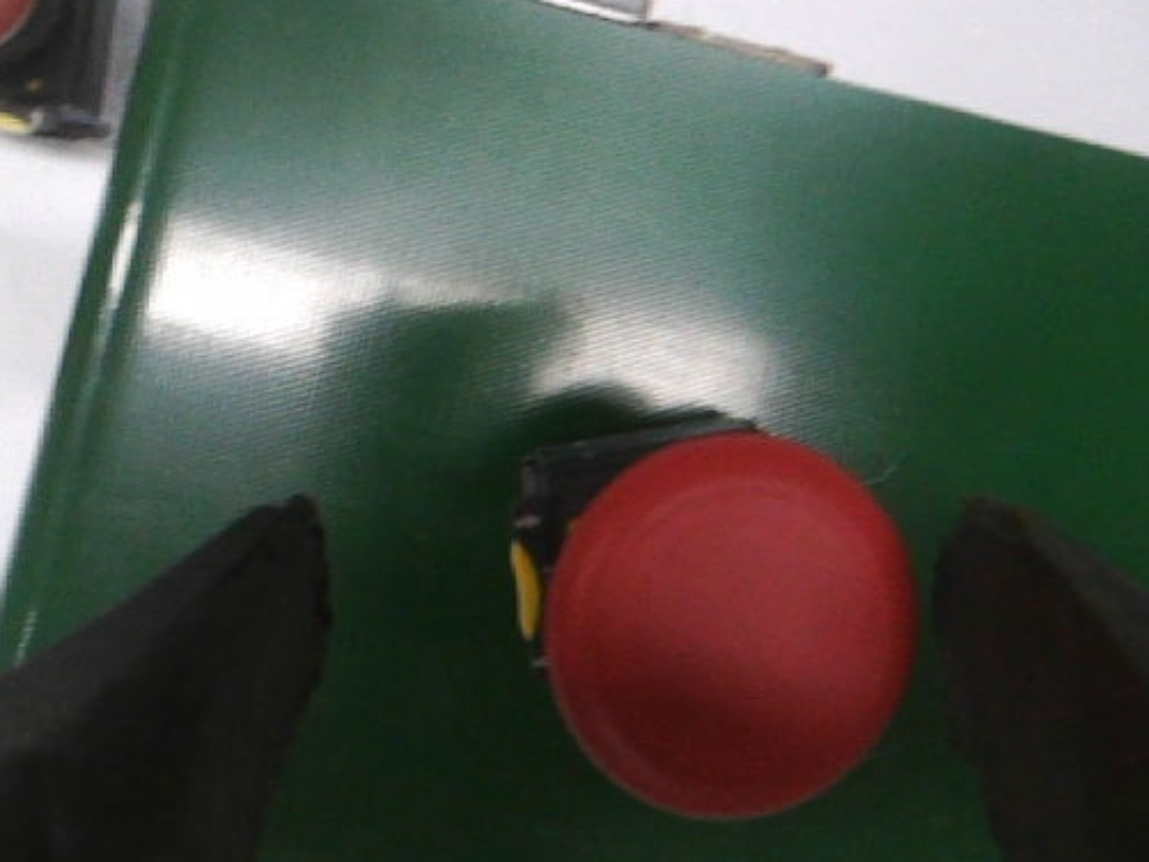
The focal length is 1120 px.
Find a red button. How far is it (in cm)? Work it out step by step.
Location: (730, 633)
Edges: (670, 807), (791, 444)
Apparent size = √((791 − 670)² + (807 − 444)²) = 383 px
Actual size ≈ 3.9 cm
Depth = focal length × actual size ÷ apparent size = 1120 × 3.9 ÷ 383 = 11.4 cm
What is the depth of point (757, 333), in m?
0.19
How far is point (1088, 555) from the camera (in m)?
0.10
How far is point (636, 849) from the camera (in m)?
0.18
